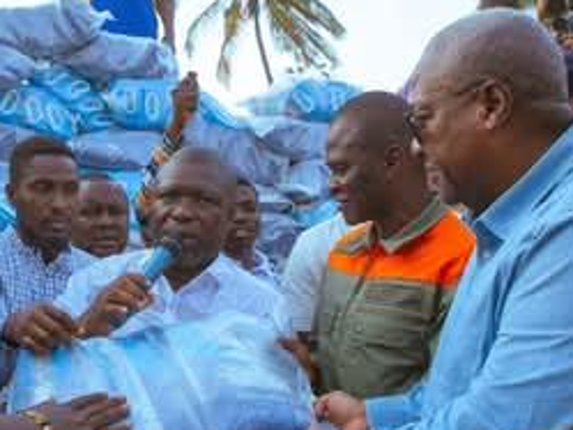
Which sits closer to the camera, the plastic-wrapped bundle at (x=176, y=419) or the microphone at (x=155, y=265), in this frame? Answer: The plastic-wrapped bundle is closer to the camera.
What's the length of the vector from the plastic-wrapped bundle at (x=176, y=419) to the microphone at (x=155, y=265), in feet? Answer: Just about 1.6 ft.
